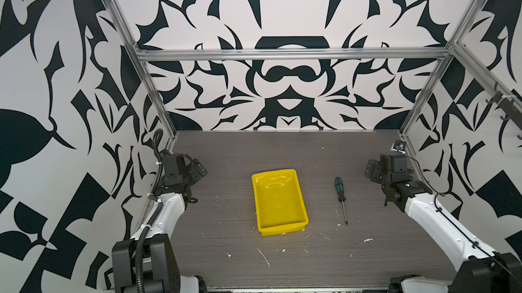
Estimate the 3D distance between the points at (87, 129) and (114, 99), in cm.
16.7
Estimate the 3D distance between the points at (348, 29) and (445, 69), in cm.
44.1
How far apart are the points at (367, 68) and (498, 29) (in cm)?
41.3
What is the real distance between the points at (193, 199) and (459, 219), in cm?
95.5
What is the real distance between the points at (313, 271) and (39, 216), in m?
0.763
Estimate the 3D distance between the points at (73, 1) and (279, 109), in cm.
78.9
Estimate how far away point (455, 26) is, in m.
0.891
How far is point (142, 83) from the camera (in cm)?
102.3
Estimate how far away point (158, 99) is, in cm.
111.1
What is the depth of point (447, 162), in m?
0.970
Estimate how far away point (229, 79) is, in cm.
106.1
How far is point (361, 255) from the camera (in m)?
0.860
